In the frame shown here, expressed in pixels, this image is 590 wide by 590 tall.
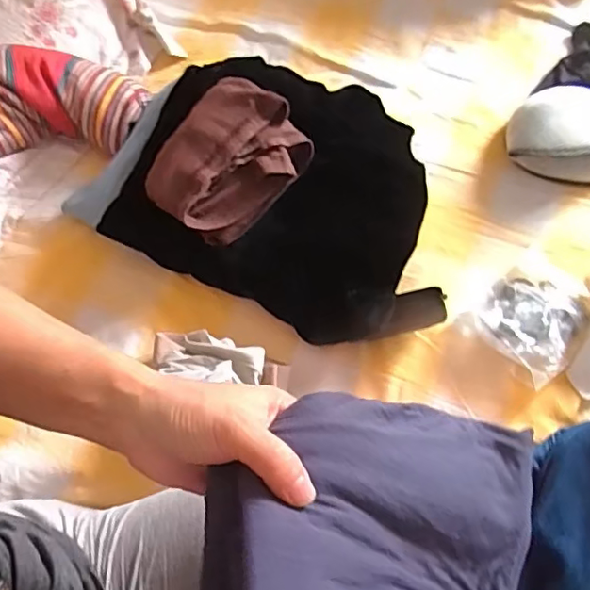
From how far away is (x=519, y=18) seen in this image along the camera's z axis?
2.510 ft

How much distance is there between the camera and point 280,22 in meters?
0.75

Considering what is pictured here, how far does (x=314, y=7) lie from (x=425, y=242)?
36.1 cm

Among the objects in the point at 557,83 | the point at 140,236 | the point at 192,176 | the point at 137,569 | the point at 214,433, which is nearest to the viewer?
the point at 214,433

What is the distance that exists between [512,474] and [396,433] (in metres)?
0.10

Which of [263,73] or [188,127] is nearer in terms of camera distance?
[188,127]

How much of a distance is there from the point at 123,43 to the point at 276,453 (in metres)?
0.63

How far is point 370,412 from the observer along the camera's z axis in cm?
33.9

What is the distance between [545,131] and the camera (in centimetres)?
62.3

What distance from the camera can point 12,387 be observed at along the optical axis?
323 millimetres

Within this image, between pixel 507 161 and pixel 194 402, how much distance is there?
522mm

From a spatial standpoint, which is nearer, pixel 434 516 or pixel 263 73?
pixel 434 516

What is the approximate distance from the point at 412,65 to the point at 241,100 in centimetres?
29.6

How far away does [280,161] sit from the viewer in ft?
1.84

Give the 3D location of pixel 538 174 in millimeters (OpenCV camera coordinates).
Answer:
(287, -140, 655)

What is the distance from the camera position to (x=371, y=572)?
0.983 ft

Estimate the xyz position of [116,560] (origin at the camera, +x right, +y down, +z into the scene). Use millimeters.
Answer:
(-135, 202, 424)

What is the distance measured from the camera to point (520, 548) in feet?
1.18

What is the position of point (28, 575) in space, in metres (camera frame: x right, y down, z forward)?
(-0.177, 0.187, 0.374)

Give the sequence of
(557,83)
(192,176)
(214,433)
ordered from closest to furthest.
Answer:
(214,433) → (192,176) → (557,83)

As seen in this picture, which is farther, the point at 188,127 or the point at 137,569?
the point at 188,127

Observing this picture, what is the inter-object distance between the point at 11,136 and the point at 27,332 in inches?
15.73

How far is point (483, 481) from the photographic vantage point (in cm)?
36.2
